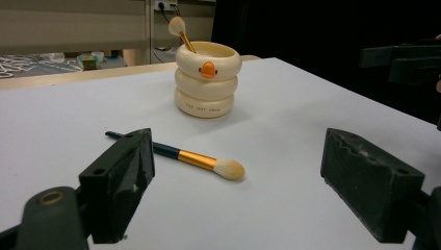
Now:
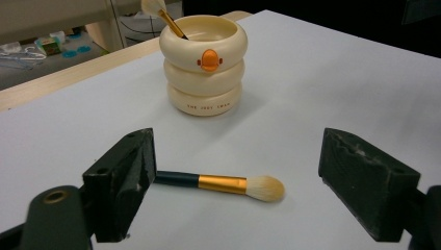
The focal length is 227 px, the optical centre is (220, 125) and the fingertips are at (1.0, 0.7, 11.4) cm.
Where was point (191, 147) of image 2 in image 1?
[181, 134]
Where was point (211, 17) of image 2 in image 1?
[217, 44]
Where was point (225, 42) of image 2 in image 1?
[222, 59]
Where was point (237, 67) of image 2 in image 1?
[231, 81]
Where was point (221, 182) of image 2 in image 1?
[195, 158]
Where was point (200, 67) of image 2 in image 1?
[200, 73]
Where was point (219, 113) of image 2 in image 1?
[211, 116]
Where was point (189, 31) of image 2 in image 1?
[200, 52]
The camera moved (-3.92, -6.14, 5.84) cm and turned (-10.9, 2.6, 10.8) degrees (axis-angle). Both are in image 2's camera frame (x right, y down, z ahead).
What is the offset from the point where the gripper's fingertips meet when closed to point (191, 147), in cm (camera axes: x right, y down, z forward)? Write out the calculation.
Match in image 1: (181, 134)
Lens distortion: small
Corrected for the turn = (181, 134) rotated by (10.9, -2.6, -10.8) degrees = (168, 99)
Shift in y = 99 - 147 = -48 px
Pixels from centre = 99 - 125 = -26 px
Depth = (focal length × move down - pixels from centre × move ahead) / shift = (227 × (-6.14) - (-26) × 5.84) / (-48) = (-1393.78 - (-151.84)) / (-48) = -1241.94 / (-48) = 25.9 cm
Right of the camera = (x - centre x) × depth / focal length = (191 - 220) × 25.9 / 227 = -3.3 cm
Down from the camera = (y - centre y) × depth / focal length = (147 - 125) × 25.9 / 227 = 2.5 cm
Offset = (right, down, depth) - fingertips = (-3.3, 2.5, 25.9) - (1.0, 0.7, 11.4) = (-4.3, 1.8, 14.5) cm
Between the fingers? no
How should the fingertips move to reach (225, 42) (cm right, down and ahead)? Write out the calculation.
Match in image 1: (222, 59)
Lens distortion: small
Corrected for the turn = (222, 59) rotated by (10.9, -2.6, -10.8) degrees = (194, 11)
Shift in x = 194 - 225 = -31 px
Pixels from centre = 194 - 220 = -26 px
Depth = (focal length × move right - pixels from centre × move ahead) / shift = (227 × (-3.92) - (-26) × 5.84) / (-31) = (-889.84 - (-151.84)) / (-31) = -738 / (-31) = 23.8 cm
Right of the camera = (x - centre x) × depth / focal length = (225 - 220) × 23.8 / 227 = 0.5 cm
Down from the camera = (y - centre y) × depth / focal length = (42 - 125) × 23.8 / 227 = -8.7 cm
Offset = (right, down, depth) - fingertips = (0.5, -8.7, 23.8) - (1.0, 0.7, 11.4) = (-0.5, -9.4, 12.4) cm
Between the fingers? no
